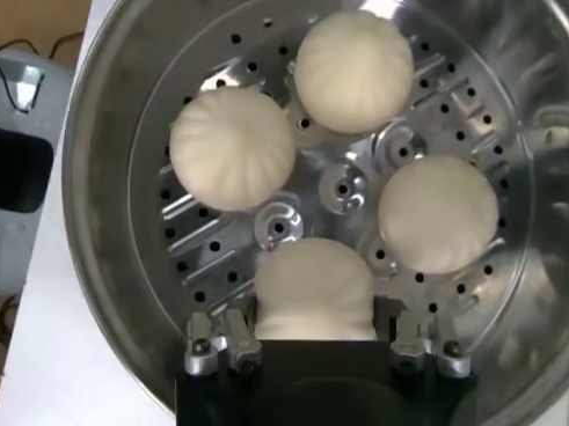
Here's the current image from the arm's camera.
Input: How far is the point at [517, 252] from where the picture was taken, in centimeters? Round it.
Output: 26 cm
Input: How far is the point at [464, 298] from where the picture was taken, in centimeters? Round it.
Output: 26 cm
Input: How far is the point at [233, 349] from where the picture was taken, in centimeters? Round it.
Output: 15 cm
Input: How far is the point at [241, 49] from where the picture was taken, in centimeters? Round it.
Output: 26 cm
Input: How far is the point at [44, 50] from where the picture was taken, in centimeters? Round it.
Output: 111 cm
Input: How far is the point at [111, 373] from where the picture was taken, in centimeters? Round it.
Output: 39 cm
